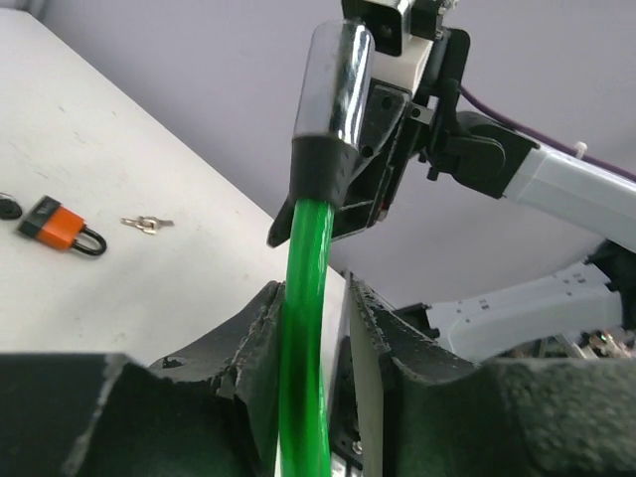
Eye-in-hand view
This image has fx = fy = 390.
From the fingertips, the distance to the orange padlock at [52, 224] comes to 13 in.
